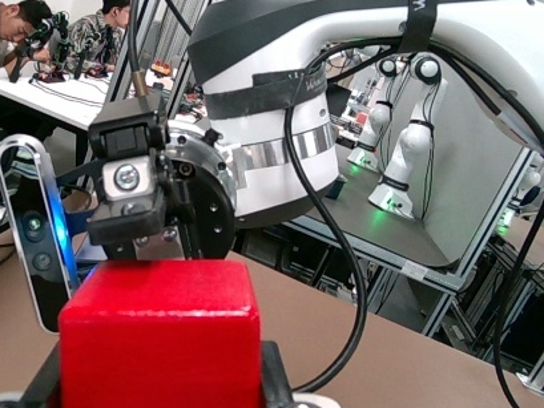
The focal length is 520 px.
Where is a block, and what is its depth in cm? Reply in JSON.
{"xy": [158, 382], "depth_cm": 11.8}
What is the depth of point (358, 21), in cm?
34.8
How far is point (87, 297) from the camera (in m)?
0.125
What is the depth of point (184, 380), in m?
0.118
